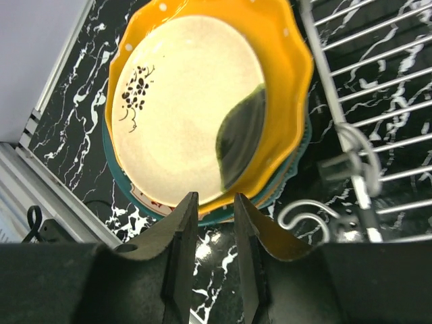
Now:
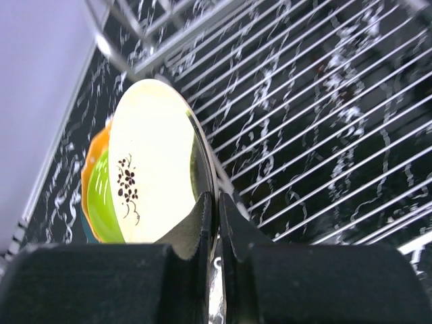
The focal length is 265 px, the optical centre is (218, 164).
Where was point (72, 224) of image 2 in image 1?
[91, 131]
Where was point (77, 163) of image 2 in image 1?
[106, 50]
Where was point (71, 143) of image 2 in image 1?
[101, 23]
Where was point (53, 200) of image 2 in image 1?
[72, 96]
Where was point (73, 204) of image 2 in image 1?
[95, 108]
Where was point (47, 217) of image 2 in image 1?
[63, 114]
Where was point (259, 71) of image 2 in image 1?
out of view
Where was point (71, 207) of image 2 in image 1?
[93, 111]
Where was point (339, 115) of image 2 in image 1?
out of view
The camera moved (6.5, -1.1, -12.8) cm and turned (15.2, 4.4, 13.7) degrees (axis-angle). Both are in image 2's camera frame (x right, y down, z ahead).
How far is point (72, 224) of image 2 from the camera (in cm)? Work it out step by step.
Same point in image 1: (91, 131)
Lens distortion: small
Without the rotation = (91, 131) rotated by (-15.2, -4.4, -13.7) degrees = (67, 237)
Shift in y = 237 - 224 = 13 px
Pixels from centre = 237 - 164 = 73 px
Depth = (focal length * move down - pixels from centre * move ahead) / shift = (265 * (-1.1) - 73 * (-12.8)) / 13 = (-291.5 - (-934.4)) / 13 = 642.9 / 13 = 49.5 cm
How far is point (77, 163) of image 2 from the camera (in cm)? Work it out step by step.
Same point in image 1: (106, 50)
Lens distortion: small
Without the rotation = (106, 50) rotated by (-15.2, -4.4, -13.7) degrees = (74, 154)
Shift in y = 154 - 163 = -9 px, too small to triangulate
Estimated depth: about 51.5 cm
